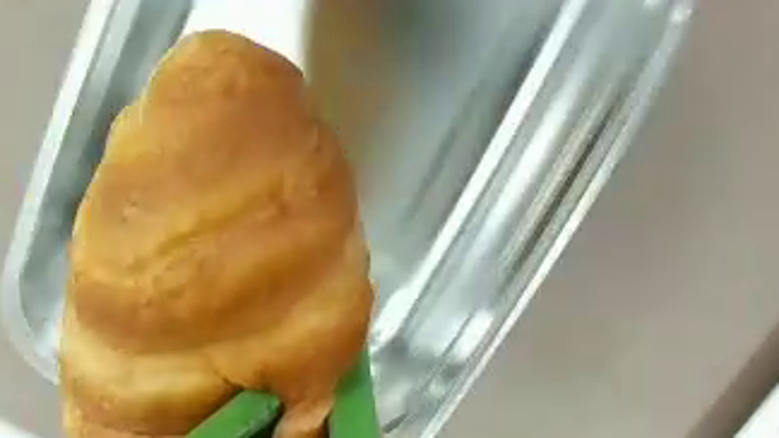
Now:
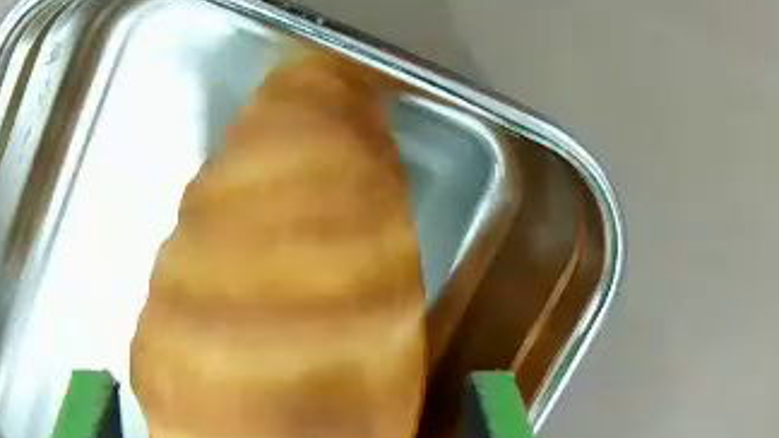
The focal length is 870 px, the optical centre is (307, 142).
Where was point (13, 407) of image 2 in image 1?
hidden
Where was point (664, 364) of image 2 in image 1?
[729, 145]
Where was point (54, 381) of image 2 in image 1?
hidden
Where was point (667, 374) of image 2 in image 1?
[730, 155]
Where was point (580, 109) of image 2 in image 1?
out of view
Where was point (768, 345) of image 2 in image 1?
out of view
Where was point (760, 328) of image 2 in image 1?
out of view
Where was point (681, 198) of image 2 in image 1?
out of view
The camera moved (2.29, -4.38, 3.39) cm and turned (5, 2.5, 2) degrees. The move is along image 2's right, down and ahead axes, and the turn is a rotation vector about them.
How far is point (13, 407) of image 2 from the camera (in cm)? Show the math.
Same point in image 1: hidden, so can't triangulate
Depth by eye ≈ 22.9 cm
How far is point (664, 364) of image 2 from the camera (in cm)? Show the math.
Same point in image 1: (729, 145)
Lens distortion: too large to triangulate
Depth by eye ≈ 22.7 cm
